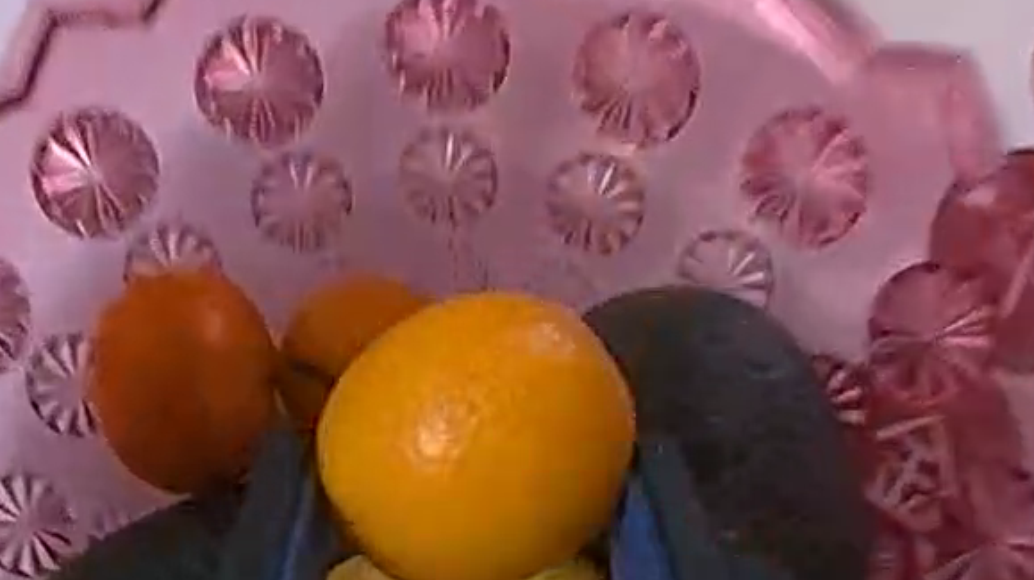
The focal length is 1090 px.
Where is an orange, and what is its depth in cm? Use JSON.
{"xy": [479, 434], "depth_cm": 10.5}
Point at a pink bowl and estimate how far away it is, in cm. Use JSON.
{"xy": [538, 95], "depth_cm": 24.4}
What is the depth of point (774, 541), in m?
0.165
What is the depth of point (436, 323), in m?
0.113
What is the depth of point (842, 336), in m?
0.214
